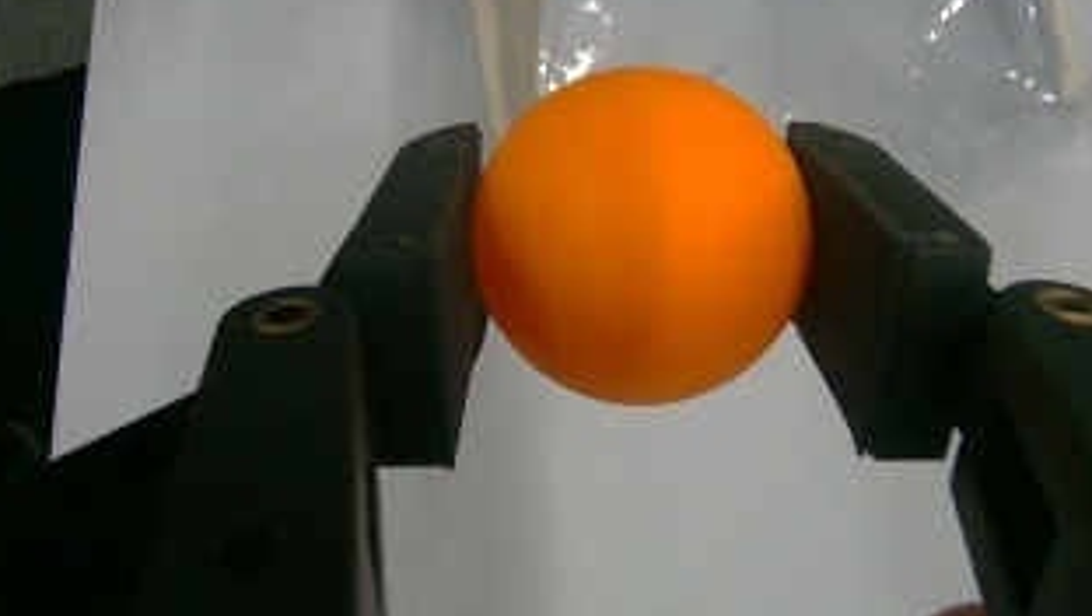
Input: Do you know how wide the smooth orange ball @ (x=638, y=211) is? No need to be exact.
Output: 4 centimeters.
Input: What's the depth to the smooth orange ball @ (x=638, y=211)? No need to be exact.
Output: 9 centimeters.
